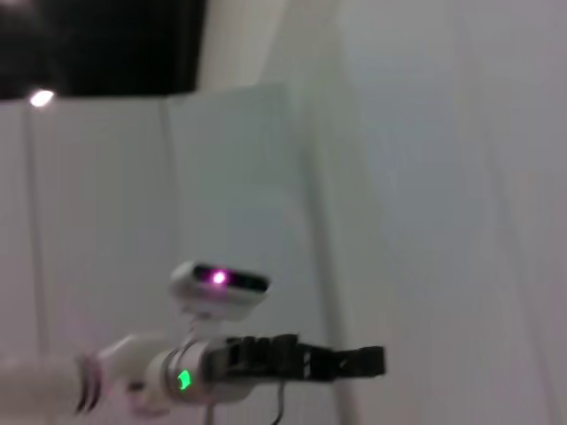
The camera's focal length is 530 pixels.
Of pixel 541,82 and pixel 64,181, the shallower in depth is pixel 541,82.
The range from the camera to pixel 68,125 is 113.2 centimeters.
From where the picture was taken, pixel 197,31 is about 205.4 centimeters away.
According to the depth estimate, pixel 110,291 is 104.9 centimeters from the camera.
